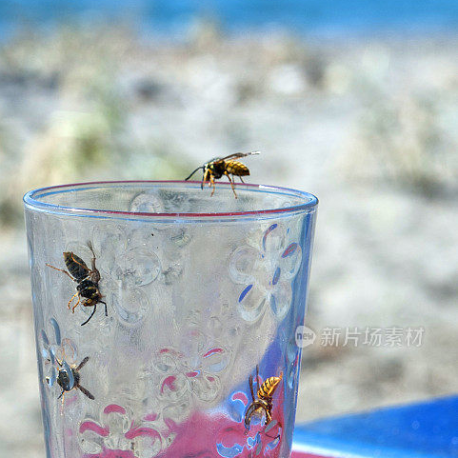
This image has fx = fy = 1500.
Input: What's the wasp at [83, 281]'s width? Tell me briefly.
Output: Probably around 0.5cm.
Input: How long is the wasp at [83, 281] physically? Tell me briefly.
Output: It measures roughly 1.5cm.
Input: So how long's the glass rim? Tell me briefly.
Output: It comes to about 6.8cm.
